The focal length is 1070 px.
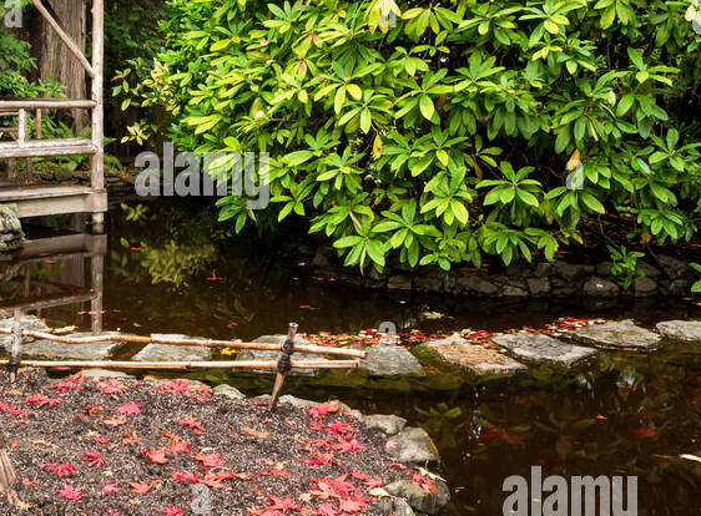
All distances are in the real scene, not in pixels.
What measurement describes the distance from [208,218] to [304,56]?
5663 millimetres

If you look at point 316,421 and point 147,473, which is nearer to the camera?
point 147,473

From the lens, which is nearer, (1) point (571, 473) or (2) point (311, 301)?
(1) point (571, 473)

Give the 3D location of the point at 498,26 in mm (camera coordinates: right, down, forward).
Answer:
(1077, -1723, 8111)

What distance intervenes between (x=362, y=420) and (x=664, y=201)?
4211mm

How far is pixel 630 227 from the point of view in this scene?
35.9 feet

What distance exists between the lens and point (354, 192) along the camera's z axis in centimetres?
872

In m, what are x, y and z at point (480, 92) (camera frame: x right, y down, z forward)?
(0.98, -1.28, 8.40)

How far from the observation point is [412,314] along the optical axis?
8584 mm

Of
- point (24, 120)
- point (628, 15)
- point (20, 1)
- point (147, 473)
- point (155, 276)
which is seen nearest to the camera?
point (147, 473)

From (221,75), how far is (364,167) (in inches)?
67.3

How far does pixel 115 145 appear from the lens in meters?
17.6

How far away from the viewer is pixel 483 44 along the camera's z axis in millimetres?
8246

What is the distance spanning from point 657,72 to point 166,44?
29.9 ft

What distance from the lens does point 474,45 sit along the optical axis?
844cm

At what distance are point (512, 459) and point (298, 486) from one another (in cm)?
148

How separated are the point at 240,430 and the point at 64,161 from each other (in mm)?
11073

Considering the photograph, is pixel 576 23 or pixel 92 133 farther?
pixel 92 133

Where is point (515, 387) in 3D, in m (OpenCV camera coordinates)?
(1.01, 0.80, 6.88)

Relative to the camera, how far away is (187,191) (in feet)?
45.0

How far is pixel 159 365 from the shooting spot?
18.0 ft

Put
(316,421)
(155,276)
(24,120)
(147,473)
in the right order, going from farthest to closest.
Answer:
(24,120), (155,276), (316,421), (147,473)

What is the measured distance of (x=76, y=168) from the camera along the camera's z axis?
1528 centimetres
